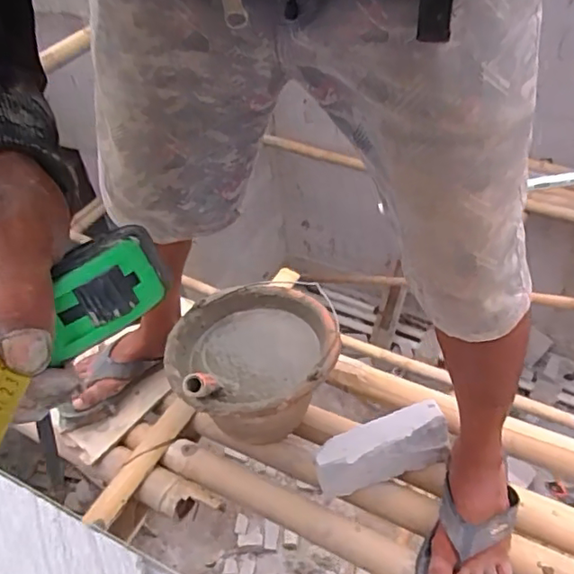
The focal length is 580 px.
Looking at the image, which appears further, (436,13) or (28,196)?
(436,13)

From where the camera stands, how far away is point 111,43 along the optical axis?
56.2 centimetres

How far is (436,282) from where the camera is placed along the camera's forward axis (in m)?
0.539

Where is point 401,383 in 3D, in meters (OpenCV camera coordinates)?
(0.197, 0.166, 0.998)

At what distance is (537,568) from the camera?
2.484ft

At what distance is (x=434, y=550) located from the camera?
0.741 metres

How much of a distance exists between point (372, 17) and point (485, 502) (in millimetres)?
605

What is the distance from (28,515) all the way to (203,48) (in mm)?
415

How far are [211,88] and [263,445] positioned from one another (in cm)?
56.4

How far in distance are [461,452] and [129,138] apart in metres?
0.565

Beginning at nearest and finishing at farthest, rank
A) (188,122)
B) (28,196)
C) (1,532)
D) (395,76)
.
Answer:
1. (28,196)
2. (1,532)
3. (395,76)
4. (188,122)

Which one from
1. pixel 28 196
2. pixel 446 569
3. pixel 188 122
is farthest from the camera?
pixel 446 569

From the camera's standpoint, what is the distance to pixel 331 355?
826 mm

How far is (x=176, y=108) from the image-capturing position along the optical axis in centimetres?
58.5

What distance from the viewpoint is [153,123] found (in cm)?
60.2

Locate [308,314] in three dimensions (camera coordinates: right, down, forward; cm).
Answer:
(3.4, 4.4, 92.8)

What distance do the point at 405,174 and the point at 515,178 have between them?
0.095m

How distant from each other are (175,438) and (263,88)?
598 millimetres

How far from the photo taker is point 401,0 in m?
0.434

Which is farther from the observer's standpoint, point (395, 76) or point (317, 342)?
point (317, 342)

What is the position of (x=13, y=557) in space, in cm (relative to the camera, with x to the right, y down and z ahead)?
(-17.7, 17.4, 37.5)

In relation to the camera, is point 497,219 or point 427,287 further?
point 427,287

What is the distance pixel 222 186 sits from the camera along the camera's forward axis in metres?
0.699
